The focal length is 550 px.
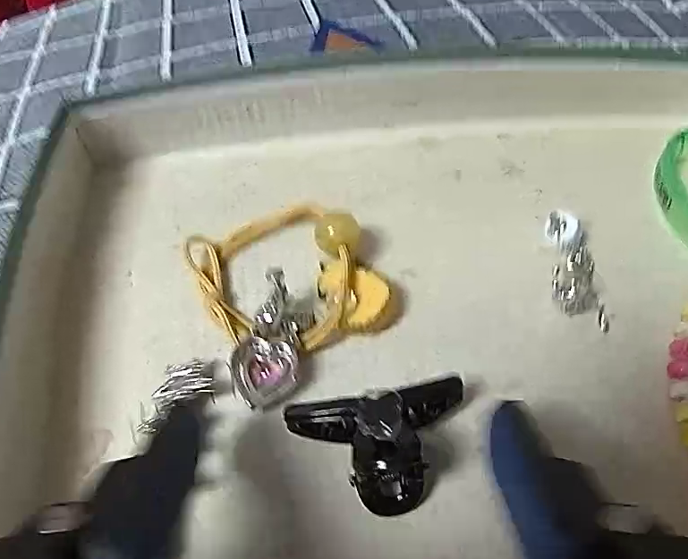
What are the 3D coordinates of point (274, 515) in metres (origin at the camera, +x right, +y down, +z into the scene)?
(-0.017, 0.058, 0.125)

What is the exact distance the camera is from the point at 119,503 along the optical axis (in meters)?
0.079

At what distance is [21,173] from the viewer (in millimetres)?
203

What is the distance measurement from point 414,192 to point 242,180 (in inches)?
2.38

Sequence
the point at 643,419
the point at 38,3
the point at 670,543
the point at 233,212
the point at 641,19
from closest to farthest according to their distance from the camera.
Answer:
the point at 670,543, the point at 643,419, the point at 233,212, the point at 641,19, the point at 38,3

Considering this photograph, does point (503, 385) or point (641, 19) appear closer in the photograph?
point (503, 385)

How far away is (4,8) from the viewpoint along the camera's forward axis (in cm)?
55.3

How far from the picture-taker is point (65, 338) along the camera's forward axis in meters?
0.151

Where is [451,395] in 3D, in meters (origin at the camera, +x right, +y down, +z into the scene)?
(0.026, 0.028, 0.131)

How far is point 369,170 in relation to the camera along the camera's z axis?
0.191 meters

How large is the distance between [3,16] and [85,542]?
739 millimetres

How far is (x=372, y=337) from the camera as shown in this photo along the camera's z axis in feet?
0.501

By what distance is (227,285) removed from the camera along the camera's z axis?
16.4 cm

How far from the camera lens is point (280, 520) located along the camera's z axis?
0.125 m

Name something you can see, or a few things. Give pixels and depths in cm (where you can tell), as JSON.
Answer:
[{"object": "yellow cord bracelet", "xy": [302, 274]}, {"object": "silver heart pendant", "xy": [267, 372], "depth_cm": 14.1}, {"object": "cream tray", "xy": [428, 86], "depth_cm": 19.1}]

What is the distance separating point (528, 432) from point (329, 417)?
1.83 inches

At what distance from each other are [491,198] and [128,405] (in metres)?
0.132

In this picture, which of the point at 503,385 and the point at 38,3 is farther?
the point at 38,3
